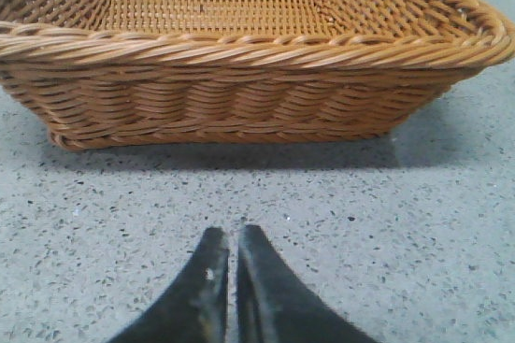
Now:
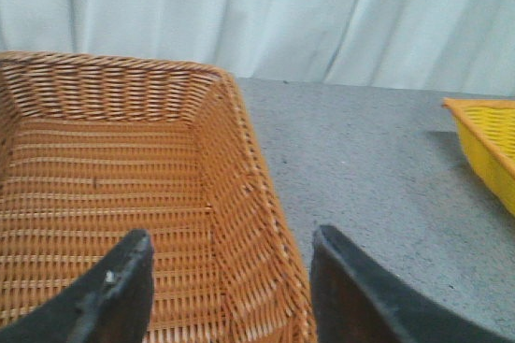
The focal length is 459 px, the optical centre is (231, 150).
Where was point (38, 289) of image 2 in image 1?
hidden
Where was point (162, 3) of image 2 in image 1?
out of view
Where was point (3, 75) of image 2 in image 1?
out of view
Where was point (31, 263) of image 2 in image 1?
hidden
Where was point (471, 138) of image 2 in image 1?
out of view
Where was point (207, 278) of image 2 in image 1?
hidden
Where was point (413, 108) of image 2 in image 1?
out of view
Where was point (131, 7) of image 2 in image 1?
out of view
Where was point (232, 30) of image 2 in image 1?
out of view
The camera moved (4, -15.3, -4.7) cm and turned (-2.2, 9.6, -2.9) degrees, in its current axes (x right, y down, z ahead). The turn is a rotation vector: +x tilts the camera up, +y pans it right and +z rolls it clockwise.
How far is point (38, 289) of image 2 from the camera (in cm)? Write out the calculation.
In image 1: hidden, so can't triangulate
Depth by eye: about 30.5 cm
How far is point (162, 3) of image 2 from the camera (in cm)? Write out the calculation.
In image 1: out of view, so can't triangulate
Depth by eye: about 55.0 cm
